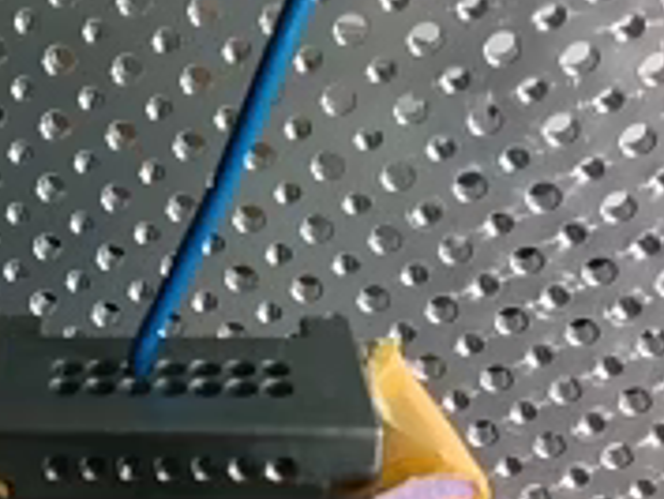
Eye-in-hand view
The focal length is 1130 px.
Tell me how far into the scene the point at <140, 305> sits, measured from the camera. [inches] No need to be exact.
14 in.
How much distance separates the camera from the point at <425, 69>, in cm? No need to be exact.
31 cm.
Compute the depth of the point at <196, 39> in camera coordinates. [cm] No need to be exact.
31 cm.
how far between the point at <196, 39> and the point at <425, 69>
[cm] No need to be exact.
6 cm.
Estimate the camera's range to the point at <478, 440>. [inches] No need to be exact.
14 in.
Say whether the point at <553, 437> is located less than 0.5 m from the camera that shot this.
Yes.
